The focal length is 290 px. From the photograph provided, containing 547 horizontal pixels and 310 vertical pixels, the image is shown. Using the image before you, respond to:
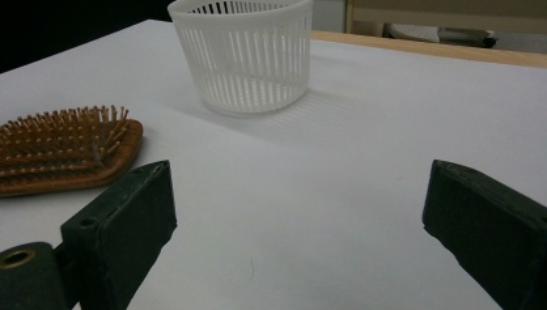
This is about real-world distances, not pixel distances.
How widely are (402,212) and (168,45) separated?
455 millimetres

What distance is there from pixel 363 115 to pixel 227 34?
0.139m

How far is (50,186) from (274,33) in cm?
20.9

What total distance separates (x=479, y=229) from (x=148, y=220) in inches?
3.48

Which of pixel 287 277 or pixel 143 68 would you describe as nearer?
pixel 287 277

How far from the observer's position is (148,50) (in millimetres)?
466

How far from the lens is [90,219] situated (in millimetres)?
62

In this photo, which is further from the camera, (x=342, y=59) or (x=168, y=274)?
(x=342, y=59)

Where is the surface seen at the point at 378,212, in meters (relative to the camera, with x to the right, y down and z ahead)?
(0.067, 0.037, 0.181)

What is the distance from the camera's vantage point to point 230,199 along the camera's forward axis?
202 millimetres

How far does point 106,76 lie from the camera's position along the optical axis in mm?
401

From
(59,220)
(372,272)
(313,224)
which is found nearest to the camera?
(372,272)

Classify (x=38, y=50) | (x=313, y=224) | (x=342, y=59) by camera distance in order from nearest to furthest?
(x=313, y=224)
(x=342, y=59)
(x=38, y=50)

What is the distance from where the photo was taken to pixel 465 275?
5.75 inches

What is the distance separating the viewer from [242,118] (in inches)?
11.02

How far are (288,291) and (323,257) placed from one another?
0.028 m

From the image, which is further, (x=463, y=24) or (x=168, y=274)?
(x=463, y=24)

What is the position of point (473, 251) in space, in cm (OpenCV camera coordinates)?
(5.4, 2.6, 7.7)

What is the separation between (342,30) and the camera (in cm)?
140.4

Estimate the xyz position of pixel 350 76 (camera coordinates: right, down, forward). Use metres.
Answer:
(0.088, -0.090, 0.325)

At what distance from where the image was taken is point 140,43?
19.61 inches

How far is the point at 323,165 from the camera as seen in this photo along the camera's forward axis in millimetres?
218

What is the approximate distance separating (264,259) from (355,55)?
29.9cm
